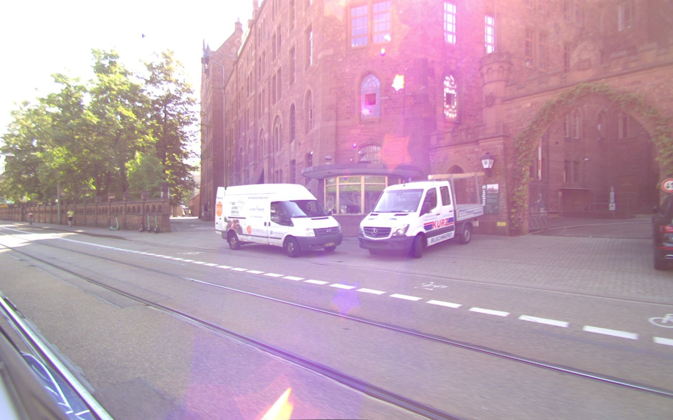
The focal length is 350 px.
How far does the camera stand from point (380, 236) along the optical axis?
10506 mm

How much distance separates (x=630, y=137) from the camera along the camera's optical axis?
24.1 metres

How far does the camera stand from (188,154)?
4537 cm

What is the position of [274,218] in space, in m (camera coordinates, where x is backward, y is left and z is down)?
(-12.63, 2.04, 0.33)

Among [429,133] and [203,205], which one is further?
[203,205]

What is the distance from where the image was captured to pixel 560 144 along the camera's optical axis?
22665 millimetres

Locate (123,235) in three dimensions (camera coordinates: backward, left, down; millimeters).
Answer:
(-23192, 13761, 1715)

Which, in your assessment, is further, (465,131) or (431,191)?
(465,131)

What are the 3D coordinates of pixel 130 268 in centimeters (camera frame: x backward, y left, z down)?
(-949, 545, 158)

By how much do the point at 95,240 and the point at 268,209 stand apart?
1432cm

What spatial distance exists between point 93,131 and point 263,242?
34.3 metres

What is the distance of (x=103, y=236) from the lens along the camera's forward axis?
2336 centimetres

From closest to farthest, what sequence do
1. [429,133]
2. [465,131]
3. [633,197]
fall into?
[465,131] → [429,133] → [633,197]

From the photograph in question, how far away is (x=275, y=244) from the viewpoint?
12.2 metres

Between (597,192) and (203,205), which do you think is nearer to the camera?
(597,192)

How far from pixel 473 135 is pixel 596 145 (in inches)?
582

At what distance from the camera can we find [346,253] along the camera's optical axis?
1228 cm

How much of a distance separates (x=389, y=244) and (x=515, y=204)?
712cm

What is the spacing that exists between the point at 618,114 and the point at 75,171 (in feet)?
160

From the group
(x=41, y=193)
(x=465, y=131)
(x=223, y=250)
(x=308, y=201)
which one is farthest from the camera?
(x=41, y=193)

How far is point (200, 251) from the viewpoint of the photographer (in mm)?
14763

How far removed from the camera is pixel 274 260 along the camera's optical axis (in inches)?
446

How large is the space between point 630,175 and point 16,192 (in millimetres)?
94353
